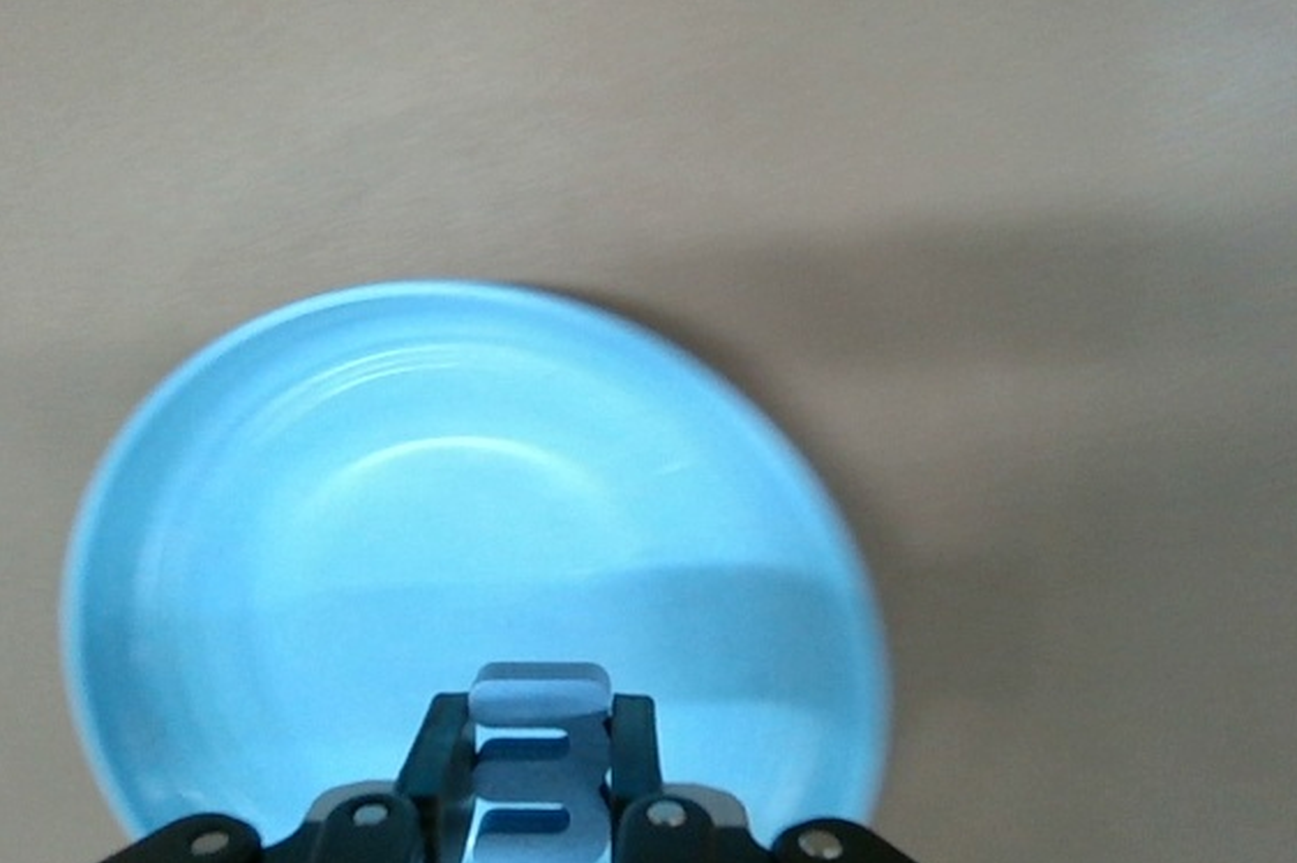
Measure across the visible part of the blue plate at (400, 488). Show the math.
Actual span ≈ 18.7 cm
Edge pixels: (67, 563), (859, 559)
Apparent span = √((859 - 67)² + (563 - 559)²) = 792 px
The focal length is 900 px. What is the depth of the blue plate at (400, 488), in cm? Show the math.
Depth = focal length × actual span / apparent span = 900 × 18.7 / 792 = 21.2 cm
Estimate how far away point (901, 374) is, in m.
0.207
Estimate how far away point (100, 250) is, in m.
0.227
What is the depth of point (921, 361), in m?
0.206
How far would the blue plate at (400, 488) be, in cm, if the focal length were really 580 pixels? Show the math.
Depth = focal length × actual span / apparent span = 580 × 18.7 / 792 = 13.7 cm
